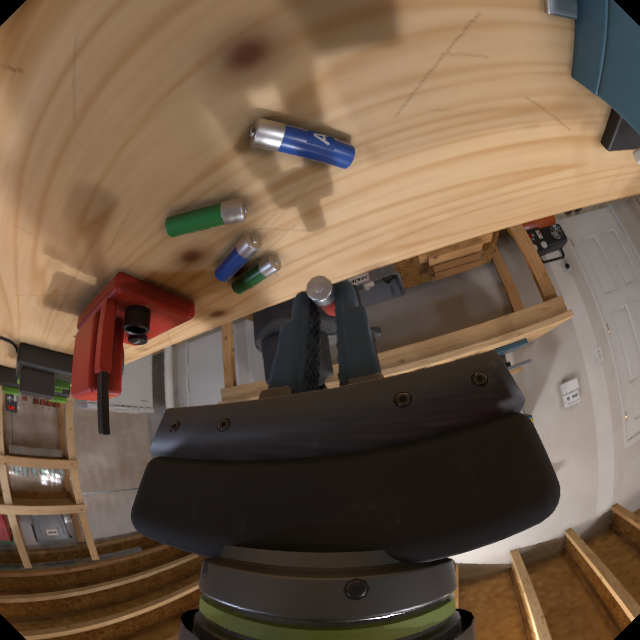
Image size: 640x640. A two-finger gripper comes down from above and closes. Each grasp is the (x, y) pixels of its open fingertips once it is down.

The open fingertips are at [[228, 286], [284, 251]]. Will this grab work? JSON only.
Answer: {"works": true}

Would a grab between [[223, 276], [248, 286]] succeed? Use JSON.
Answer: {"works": true}

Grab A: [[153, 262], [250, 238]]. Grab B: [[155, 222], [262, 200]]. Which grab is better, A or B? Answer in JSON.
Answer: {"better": "B", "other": "misses"}

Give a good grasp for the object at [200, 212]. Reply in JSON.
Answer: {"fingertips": [[197, 192], [215, 229]]}

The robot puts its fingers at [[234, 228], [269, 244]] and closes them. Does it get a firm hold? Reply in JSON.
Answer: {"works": true}

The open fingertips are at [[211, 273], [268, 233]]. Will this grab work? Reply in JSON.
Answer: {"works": true}

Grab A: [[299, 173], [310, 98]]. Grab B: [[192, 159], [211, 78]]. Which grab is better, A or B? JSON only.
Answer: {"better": "A", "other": "misses"}

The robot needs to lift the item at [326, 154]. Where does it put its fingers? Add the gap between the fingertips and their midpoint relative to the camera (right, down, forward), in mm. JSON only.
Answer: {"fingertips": [[288, 164], [319, 107]], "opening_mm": 36, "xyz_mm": [-8, -87, 103]}

